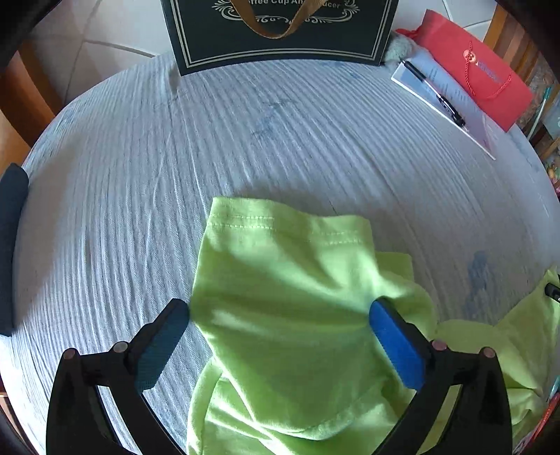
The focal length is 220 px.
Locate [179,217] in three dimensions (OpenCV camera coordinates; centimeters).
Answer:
(-6.4, -1.4, 13.1)

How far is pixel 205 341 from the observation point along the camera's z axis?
0.105 metres

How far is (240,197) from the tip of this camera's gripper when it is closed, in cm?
6.6

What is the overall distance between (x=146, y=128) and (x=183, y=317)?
0.592 ft

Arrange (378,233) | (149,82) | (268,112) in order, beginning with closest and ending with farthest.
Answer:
(378,233)
(268,112)
(149,82)

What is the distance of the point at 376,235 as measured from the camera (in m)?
0.128

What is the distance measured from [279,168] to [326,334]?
109mm

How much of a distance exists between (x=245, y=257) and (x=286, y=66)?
0.785ft

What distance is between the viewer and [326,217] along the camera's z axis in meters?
0.119

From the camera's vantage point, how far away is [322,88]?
184 millimetres

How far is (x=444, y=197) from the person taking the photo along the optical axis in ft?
0.463

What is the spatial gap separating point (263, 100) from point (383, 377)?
9.23 inches

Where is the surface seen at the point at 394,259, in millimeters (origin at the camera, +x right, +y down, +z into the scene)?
(72, 13, 117)

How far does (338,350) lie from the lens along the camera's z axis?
0.325 feet

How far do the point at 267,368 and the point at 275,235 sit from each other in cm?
6.9

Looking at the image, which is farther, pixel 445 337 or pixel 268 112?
pixel 268 112

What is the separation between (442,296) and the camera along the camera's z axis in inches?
4.46

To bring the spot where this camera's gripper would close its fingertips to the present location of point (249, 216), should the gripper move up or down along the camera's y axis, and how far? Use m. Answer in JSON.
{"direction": "up", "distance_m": 0.047}

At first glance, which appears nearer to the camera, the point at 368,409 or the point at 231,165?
the point at 368,409

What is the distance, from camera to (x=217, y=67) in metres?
0.202

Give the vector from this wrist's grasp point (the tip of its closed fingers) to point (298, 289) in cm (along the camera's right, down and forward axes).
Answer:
(1.1, -0.8, -2.1)

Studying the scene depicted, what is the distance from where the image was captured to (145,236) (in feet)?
0.412

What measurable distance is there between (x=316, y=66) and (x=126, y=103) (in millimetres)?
249

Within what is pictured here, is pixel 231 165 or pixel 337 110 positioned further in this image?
pixel 337 110

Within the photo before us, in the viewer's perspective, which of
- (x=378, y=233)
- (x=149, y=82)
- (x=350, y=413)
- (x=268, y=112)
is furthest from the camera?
(x=149, y=82)

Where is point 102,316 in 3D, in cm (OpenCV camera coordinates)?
(-12.1, 5.4, 10.5)

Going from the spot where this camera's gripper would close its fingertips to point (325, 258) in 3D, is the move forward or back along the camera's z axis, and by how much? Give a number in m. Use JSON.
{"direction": "back", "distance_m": 0.019}
